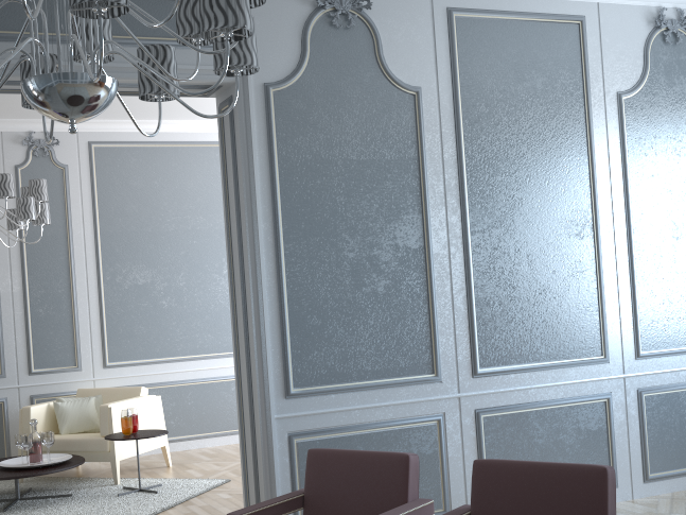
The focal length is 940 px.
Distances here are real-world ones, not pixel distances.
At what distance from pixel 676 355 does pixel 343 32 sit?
2.54 meters

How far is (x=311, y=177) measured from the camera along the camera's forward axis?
14.4 feet

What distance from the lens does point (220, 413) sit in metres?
7.88

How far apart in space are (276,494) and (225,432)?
3754 mm

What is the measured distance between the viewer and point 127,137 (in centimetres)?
771

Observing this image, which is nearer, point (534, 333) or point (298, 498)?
point (298, 498)

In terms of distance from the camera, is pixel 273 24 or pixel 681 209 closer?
pixel 273 24

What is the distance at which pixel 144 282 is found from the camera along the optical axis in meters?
7.68

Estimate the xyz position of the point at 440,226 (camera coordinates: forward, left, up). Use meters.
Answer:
(4.67, -0.48, 0.15)

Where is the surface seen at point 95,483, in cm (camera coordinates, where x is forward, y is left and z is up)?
(638, 171, -157)

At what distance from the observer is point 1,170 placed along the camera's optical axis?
7.26 m

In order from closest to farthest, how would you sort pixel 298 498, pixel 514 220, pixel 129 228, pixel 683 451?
pixel 298 498 → pixel 514 220 → pixel 683 451 → pixel 129 228

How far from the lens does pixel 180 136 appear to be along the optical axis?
25.9ft

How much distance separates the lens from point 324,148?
4.43 m

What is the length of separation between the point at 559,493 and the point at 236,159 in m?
2.18

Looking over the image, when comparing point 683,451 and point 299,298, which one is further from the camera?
point 683,451

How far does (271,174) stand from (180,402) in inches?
154

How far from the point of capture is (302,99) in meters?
4.40

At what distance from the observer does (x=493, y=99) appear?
15.9 ft

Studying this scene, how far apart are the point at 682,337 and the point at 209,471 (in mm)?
3323

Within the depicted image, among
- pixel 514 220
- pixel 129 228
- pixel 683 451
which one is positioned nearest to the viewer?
pixel 514 220

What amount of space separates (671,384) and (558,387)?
76 cm

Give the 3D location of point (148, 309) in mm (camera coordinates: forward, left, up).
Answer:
(7682, 1603, -429)
